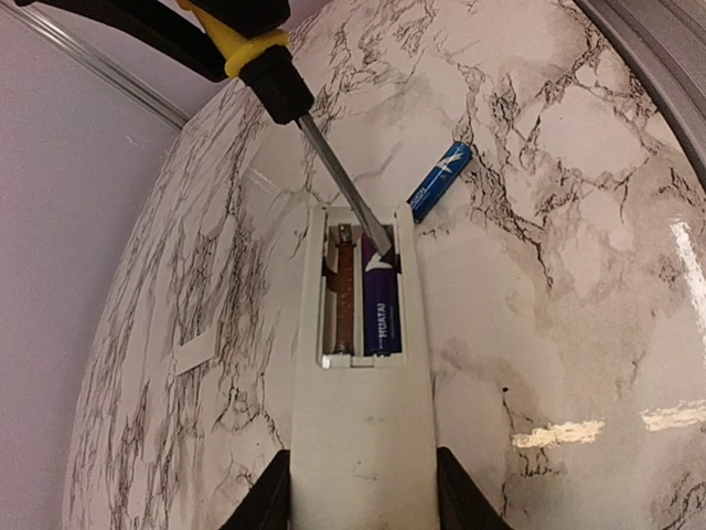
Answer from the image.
Input: quick check: the loose battery at pixel (441, 179) or the remote at pixel (364, 442) closer to cam?
Output: the remote
Input: quick check: the brownish metal strip at pixel (344, 293) or the small flat white cover at pixel (196, 351) closer to cam?
Output: the brownish metal strip
Input: quick check: the spot at (431, 201) or the table at pixel (574, 243) closer to cam?
Output: the table at pixel (574, 243)
Input: quick check: the spot at (222, 17) or the spot at (139, 335) closer to cam?
Output: the spot at (222, 17)
Input: quick check: the spot at (361, 516) or the spot at (72, 266) closer to cam?
Output: the spot at (361, 516)
